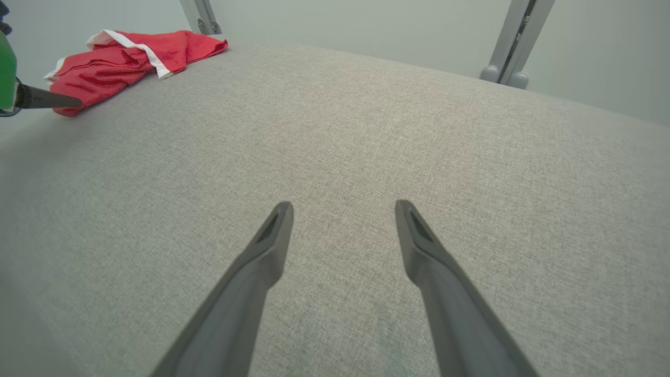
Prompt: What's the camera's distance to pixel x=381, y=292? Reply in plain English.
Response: That's 17.0 centimeters.

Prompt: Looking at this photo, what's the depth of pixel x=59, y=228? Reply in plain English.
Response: About 23.7 centimeters.

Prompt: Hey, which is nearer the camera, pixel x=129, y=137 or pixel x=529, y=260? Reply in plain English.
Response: Going with pixel x=529, y=260.

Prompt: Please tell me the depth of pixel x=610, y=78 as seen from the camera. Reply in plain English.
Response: Looks like 52.0 centimeters.

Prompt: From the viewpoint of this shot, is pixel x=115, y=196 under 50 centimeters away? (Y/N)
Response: Y

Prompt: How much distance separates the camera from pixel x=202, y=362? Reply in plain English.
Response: It's roughly 5.2 centimeters from the lens.

